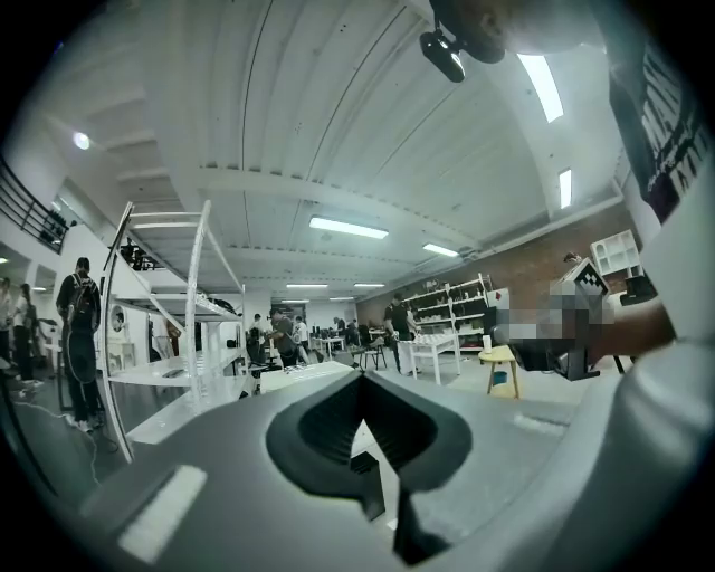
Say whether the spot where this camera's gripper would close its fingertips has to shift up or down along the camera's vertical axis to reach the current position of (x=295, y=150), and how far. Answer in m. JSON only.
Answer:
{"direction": "up", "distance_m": 1.422}

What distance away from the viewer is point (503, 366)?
7.780ft

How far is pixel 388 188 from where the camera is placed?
6.689 ft

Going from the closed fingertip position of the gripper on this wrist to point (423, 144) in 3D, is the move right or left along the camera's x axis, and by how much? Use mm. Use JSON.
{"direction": "right", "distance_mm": 677}

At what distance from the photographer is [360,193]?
2.11 meters

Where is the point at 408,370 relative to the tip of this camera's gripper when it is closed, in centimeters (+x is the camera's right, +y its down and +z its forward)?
(101.5, 165.9, 307.5)

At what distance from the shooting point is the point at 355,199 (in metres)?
2.10

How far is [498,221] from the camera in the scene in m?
2.88

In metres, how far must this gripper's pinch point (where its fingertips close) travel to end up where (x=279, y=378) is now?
0.75

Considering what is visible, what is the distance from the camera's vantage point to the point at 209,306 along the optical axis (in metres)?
0.86

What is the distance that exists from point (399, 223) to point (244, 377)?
11.558 feet

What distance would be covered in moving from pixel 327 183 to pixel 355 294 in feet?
14.59

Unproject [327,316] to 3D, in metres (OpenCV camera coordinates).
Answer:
(-1.069, 1.018, 5.722)

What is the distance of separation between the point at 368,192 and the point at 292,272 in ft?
11.59

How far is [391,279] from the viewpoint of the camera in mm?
6069

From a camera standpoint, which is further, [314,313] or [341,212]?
[314,313]

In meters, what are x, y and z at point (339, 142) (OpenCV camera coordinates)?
(-0.191, -1.415, 1.329)

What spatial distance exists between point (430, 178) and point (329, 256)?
8.951ft

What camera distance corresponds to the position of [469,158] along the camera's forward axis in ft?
4.89

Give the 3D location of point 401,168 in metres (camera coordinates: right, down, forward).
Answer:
(0.507, -1.413, 1.708)

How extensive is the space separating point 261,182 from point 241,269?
11.216 feet

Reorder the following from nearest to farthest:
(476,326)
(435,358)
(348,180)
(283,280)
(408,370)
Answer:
1. (348,180)
2. (435,358)
3. (408,370)
4. (476,326)
5. (283,280)

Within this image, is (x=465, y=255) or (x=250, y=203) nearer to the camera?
(x=250, y=203)

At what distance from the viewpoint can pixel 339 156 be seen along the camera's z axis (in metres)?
1.50

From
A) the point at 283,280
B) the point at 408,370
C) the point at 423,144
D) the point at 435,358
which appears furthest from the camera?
the point at 283,280

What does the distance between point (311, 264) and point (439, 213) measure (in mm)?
3292

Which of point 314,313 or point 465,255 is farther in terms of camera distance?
point 314,313
